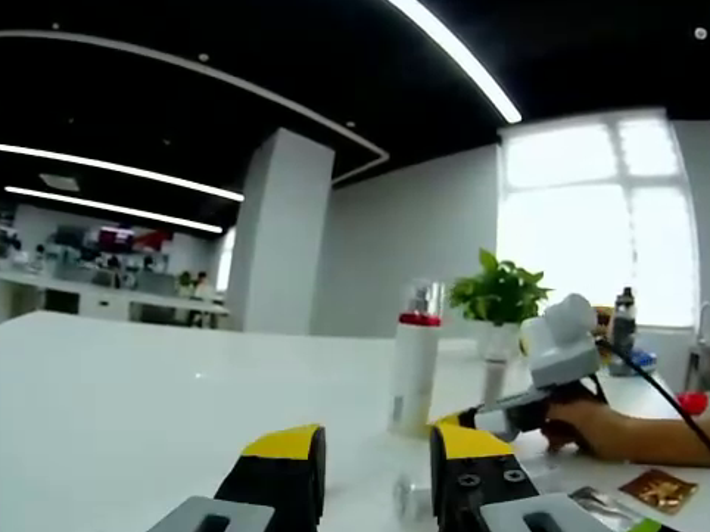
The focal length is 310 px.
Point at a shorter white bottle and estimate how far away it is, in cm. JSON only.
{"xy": [419, 320], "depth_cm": 31.7}
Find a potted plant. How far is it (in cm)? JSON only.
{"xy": [504, 295], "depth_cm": 95.0}
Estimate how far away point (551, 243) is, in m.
2.069
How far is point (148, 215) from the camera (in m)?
3.737
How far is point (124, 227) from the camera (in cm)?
351.7
